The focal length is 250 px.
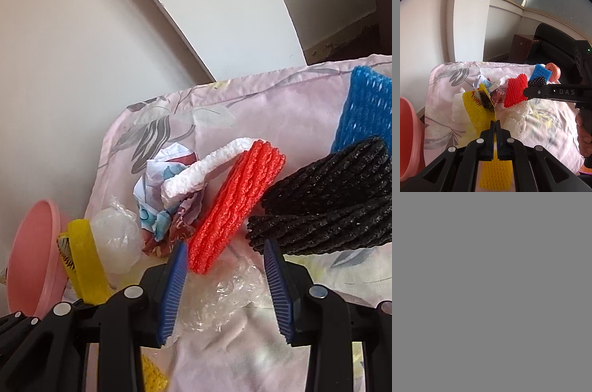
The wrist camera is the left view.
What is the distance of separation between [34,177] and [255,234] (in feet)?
2.632

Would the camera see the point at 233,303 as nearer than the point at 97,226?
Yes

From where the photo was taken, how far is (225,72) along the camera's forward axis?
1.855ft

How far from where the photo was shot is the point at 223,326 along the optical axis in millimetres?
162

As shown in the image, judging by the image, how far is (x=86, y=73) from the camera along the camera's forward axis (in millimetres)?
549

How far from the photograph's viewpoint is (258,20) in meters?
0.478

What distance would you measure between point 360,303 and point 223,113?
0.707 feet

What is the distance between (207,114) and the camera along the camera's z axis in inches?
10.11

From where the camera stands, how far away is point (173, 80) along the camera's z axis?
25.73 inches

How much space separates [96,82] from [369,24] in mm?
1190

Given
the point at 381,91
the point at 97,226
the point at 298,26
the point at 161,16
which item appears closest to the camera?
the point at 381,91

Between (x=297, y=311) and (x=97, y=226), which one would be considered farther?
(x=97, y=226)

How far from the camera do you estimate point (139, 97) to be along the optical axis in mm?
658

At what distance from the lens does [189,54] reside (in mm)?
608

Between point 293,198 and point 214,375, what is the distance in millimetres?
140

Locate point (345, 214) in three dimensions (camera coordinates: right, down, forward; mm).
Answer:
(72, 10, 104)

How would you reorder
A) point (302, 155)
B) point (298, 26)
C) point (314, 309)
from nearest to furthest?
point (314, 309) < point (302, 155) < point (298, 26)

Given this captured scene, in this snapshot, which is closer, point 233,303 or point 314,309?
point 314,309

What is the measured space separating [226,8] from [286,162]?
46.9 centimetres

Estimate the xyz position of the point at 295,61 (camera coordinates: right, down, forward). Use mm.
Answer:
(279, -390, 593)

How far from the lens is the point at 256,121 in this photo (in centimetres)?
22.6

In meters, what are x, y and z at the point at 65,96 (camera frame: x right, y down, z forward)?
(-0.367, -0.263, 0.570)

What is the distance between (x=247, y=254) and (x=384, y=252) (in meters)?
0.099
